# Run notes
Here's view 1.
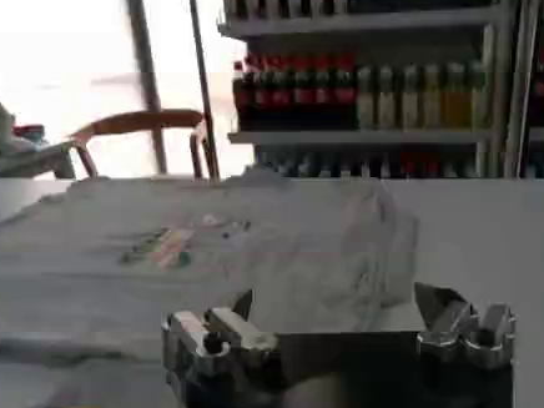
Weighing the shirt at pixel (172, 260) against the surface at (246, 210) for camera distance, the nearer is the shirt at pixel (172, 260).
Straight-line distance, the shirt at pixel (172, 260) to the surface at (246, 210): 0.15m.
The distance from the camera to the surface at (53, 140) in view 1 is 1.27m.
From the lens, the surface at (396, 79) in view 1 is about 1.30m away.
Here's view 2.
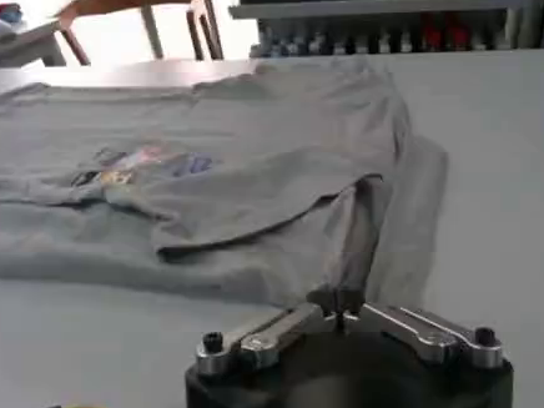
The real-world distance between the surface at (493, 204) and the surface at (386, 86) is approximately 0.23m.
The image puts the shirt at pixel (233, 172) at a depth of 0.36m.
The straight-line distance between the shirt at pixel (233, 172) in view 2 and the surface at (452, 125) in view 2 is 0.22m.
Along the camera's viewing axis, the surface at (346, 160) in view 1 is 1.56m out.
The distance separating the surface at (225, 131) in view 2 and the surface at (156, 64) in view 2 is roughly 0.30m.
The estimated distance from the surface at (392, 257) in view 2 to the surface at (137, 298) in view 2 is 0.17m.
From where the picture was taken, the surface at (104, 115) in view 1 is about 2.34m away.
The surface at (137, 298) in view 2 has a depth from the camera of 0.28m.
